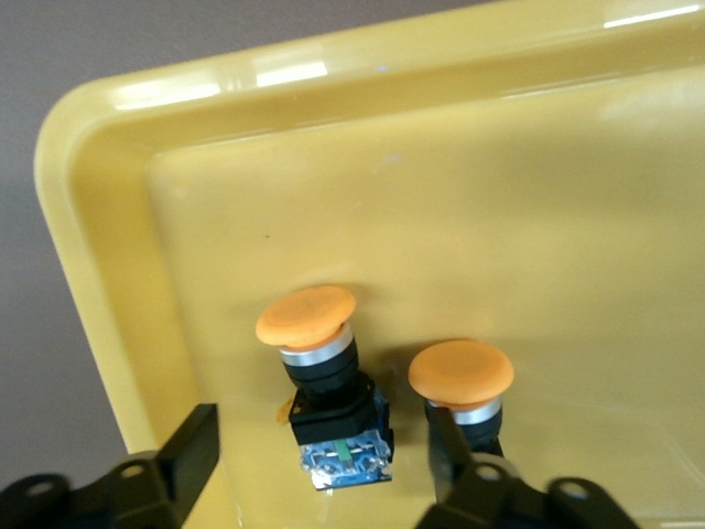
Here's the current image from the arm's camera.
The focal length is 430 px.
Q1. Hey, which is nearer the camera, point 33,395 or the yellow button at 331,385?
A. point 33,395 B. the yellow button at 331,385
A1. B.

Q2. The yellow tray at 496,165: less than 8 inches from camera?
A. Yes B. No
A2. A.

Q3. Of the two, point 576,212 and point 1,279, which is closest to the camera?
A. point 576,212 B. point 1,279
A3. A.

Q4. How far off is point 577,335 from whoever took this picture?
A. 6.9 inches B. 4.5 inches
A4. A.

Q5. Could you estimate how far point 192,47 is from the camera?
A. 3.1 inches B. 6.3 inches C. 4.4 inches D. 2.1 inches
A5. B.

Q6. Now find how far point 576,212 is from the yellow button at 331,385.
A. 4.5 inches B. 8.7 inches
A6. A.

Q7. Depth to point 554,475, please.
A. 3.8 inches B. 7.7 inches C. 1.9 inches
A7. B.

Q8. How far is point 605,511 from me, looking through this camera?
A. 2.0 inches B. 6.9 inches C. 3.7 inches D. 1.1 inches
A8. C.

